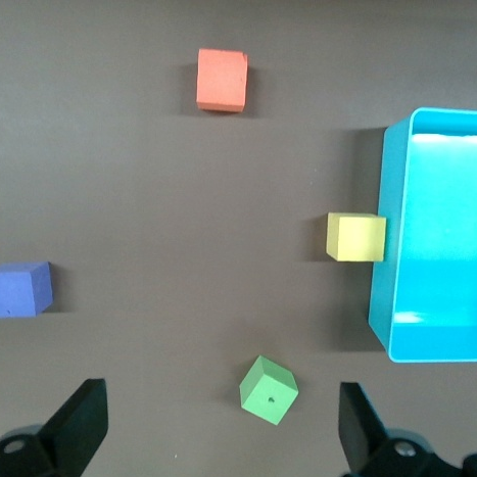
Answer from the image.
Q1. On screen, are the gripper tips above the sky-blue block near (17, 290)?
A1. no

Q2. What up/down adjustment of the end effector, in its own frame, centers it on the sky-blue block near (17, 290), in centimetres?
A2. 3.6 down

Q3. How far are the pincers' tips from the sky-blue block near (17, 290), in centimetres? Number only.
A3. 44.6

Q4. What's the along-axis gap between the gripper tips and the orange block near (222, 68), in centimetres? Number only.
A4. 34.0

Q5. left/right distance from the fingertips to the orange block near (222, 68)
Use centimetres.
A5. 2.3 to the left

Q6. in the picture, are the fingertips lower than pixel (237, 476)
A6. no

